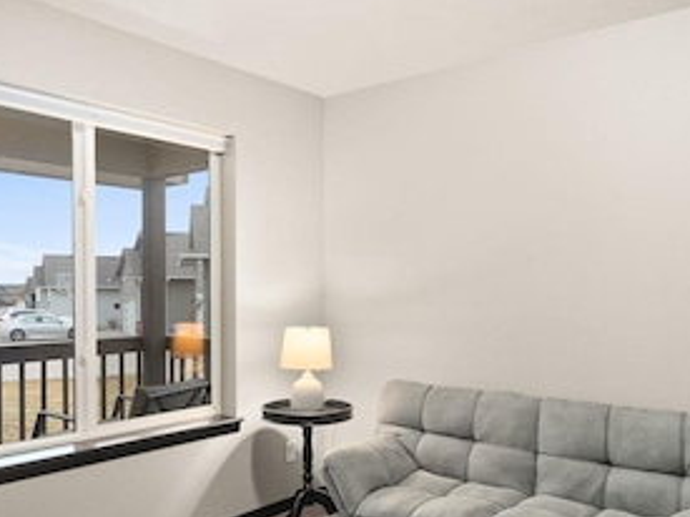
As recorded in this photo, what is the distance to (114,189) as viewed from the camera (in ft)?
11.7

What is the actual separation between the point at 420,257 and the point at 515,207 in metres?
0.62

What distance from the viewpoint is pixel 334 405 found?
4.00 metres

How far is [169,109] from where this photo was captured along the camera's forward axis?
11.9 feet

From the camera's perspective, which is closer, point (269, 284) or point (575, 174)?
point (575, 174)

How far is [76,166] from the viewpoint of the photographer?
133 inches

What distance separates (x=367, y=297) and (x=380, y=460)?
117 cm

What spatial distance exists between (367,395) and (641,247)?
1769mm

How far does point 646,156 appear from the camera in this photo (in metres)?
3.27

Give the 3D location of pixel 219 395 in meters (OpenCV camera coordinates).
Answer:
(-0.70, 0.77, 4.00)

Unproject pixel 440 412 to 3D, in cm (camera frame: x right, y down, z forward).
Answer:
(48, 78, 358)

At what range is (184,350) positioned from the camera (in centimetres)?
397

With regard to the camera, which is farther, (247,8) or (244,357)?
(244,357)

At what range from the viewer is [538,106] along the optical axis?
362 centimetres

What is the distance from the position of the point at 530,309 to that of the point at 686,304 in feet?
2.39

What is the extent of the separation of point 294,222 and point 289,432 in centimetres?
125

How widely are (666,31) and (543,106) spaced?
623 millimetres

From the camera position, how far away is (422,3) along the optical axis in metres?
3.12

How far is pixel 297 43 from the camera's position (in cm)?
361

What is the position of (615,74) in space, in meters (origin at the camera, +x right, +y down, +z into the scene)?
(1.24, -0.84, 3.37)

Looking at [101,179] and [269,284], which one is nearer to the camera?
[101,179]
